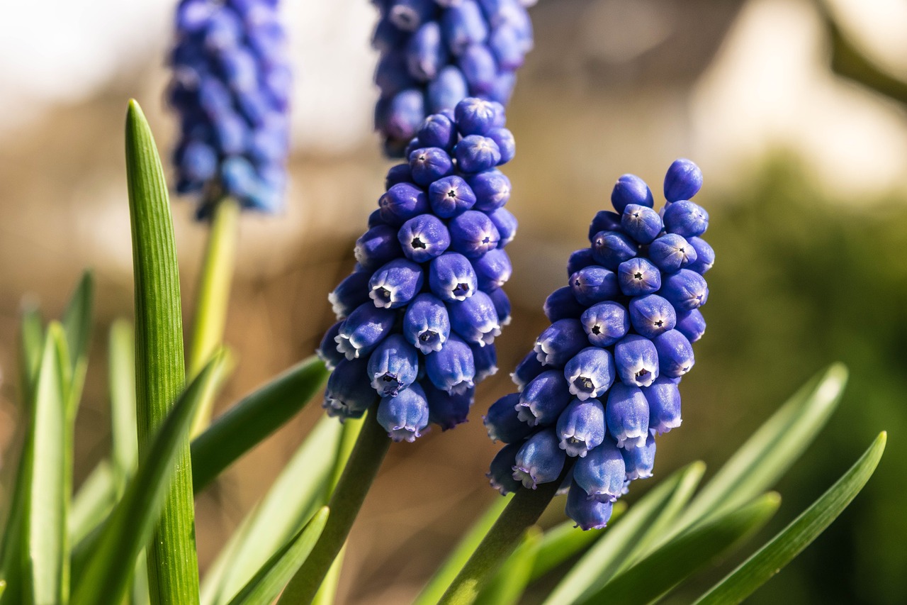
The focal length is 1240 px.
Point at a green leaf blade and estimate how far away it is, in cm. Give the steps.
Location: (159, 355)
Edges: (133, 101), (177, 598)
Span in the image = √((177 − 133)² + (598 − 101)²) = 499 px
Real span ≈ 4.3 cm
Distance from the camera = focal length × real span / span in the image = 1240 × 4.3 / 499 = 10.7 cm
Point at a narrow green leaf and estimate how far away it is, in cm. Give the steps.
Location: (796, 533)
Edges: (699, 603), (885, 440)
Span in the image = √((885 − 699)² + (603 − 440)²) = 247 px
Real span ≈ 2.3 cm
Distance from the camera = focal length × real span / span in the image = 1240 × 2.3 / 247 = 11.5 cm
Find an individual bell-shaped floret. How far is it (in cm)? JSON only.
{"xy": [627, 415], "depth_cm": 10.8}
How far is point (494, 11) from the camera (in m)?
0.159
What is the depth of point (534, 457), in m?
0.108
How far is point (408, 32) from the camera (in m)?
0.162
